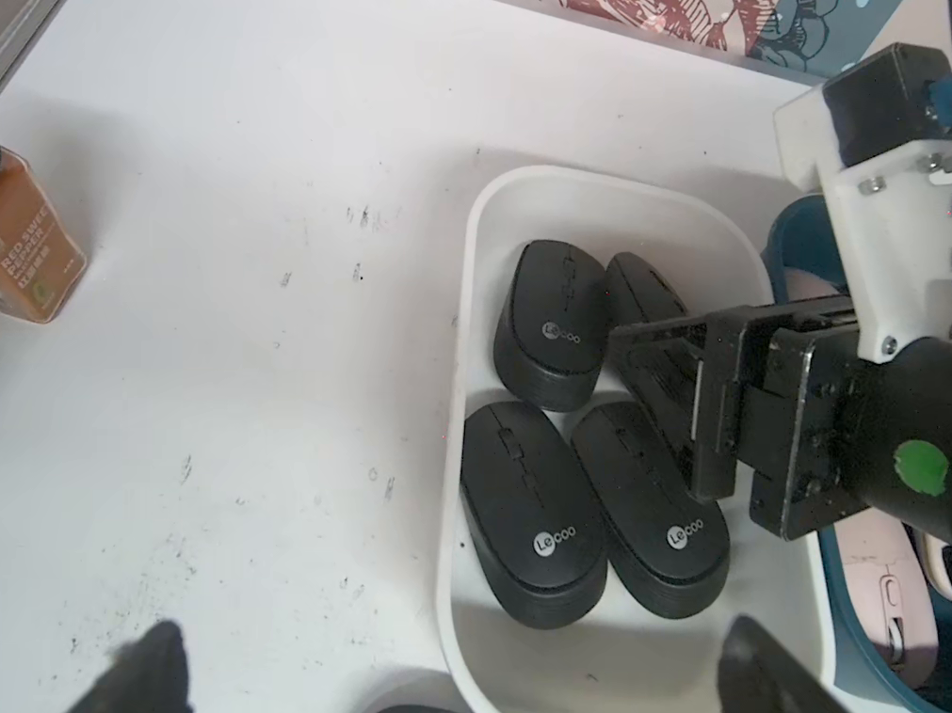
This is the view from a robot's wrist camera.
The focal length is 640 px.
Q1. How far does the hand have to reach forward to get level with the white bin at column 605, row 701?
A1. 0.114m.

Q2. wrist camera: gripper needs up or down to point at the white bin at column 605, row 701?
A2. Down.

Q3. Relative to the gripper, how far over to the left or right is the white bin at column 605, row 701?
A3. 0.071m to the right.

